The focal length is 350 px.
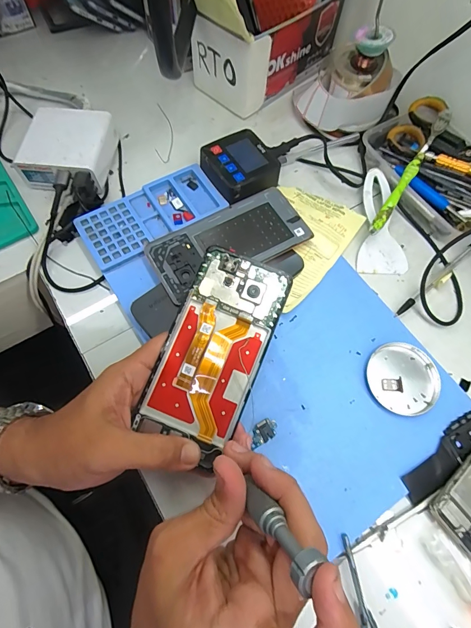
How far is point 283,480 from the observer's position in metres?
0.194

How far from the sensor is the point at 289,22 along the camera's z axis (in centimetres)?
39.9

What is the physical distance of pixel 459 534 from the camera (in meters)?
0.269

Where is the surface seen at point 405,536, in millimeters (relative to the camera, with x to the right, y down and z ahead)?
(134, 176, 273)

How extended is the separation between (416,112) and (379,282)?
9.05 inches

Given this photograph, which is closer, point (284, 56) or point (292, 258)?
point (292, 258)

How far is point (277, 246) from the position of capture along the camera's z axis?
35.1 cm

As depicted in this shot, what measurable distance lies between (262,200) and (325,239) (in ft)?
0.262

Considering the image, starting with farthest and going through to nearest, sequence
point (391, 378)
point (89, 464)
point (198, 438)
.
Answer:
point (391, 378), point (198, 438), point (89, 464)

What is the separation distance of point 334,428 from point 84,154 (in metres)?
0.368

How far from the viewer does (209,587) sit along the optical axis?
0.576 ft

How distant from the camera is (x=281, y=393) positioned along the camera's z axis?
30.8 cm

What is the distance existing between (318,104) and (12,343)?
477 mm

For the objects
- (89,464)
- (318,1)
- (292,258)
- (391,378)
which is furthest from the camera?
(318,1)

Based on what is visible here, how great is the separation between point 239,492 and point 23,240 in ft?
1.109

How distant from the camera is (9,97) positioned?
1.445 ft

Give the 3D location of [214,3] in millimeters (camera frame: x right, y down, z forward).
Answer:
(-21, -311, 347)

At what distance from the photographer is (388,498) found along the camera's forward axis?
0.277 metres

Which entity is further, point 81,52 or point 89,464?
point 81,52

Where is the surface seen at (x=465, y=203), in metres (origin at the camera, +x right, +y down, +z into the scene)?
(0.270, -0.129, 0.406)

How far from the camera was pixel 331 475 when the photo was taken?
0.281m

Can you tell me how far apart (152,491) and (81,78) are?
58.2 centimetres

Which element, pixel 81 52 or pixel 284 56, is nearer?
pixel 284 56
